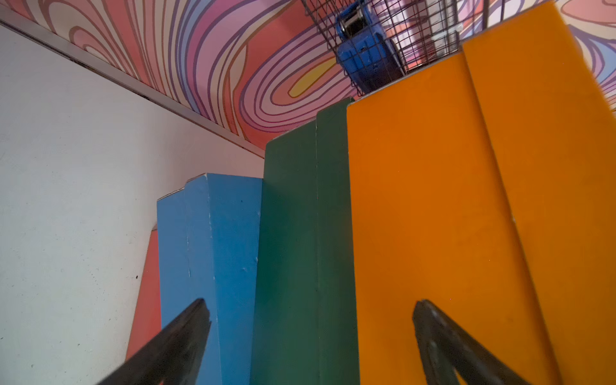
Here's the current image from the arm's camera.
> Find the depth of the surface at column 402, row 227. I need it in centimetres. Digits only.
13.5
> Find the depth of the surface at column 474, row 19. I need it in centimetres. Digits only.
31.3
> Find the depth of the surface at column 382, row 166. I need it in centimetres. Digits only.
15.1
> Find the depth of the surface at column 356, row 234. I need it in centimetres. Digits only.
15.3
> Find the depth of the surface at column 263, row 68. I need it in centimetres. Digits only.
38.5
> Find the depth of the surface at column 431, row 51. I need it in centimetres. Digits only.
31.2
